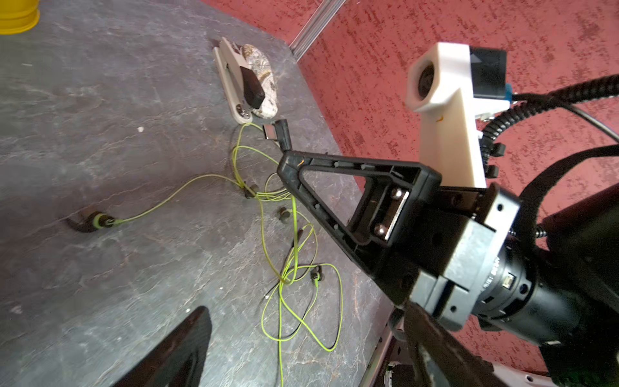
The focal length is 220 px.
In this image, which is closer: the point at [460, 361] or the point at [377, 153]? point at [460, 361]
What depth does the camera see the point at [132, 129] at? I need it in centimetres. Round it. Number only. 25
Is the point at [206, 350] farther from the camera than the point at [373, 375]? No
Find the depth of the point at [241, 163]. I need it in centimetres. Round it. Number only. 34
